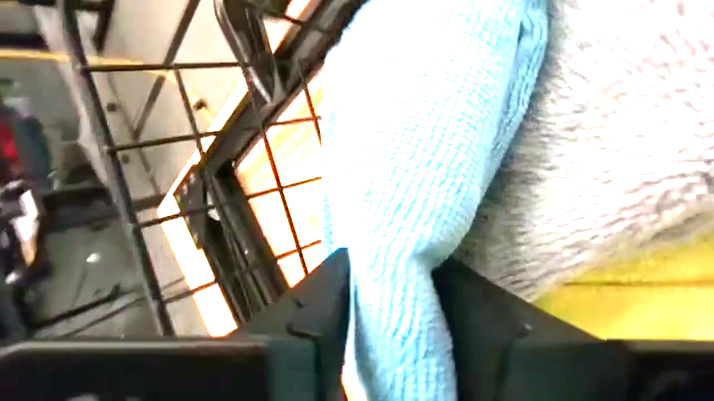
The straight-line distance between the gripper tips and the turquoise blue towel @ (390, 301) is 3.3 cm.
